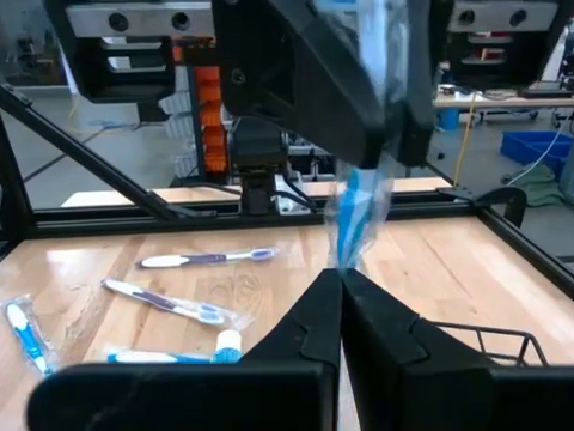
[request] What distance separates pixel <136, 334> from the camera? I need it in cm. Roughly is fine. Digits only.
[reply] 41
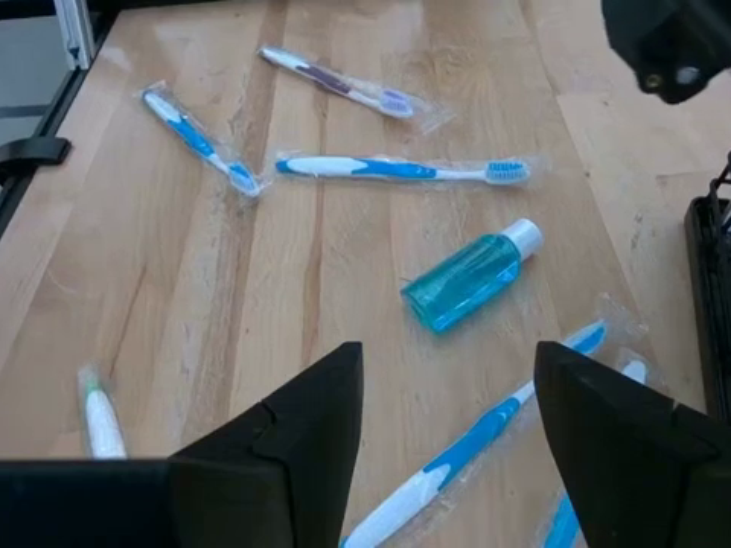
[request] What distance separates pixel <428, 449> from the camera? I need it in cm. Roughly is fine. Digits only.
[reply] 24
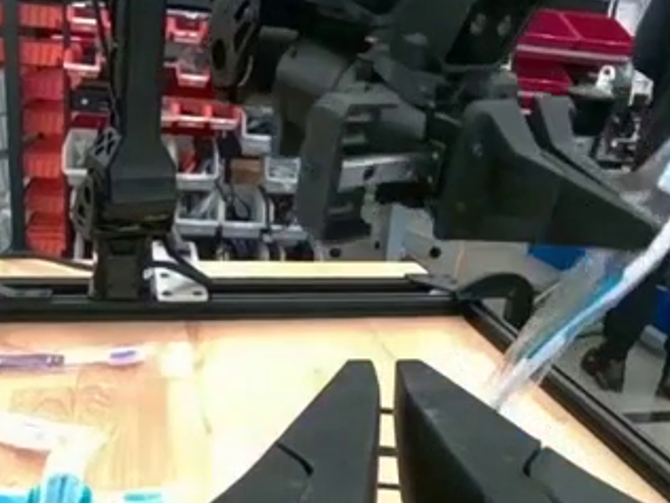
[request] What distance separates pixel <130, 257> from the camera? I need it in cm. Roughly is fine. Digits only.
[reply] 65
